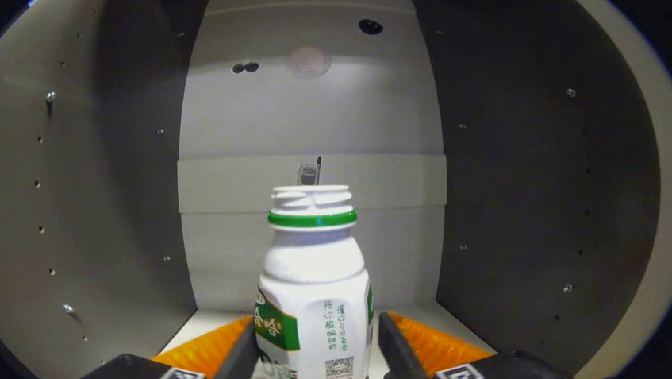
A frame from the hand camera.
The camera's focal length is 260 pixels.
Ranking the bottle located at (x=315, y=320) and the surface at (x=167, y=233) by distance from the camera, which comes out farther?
surface at (x=167, y=233)
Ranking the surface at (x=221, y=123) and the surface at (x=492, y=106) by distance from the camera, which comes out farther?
surface at (x=221, y=123)
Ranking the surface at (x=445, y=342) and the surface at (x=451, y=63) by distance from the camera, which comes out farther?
surface at (x=451, y=63)
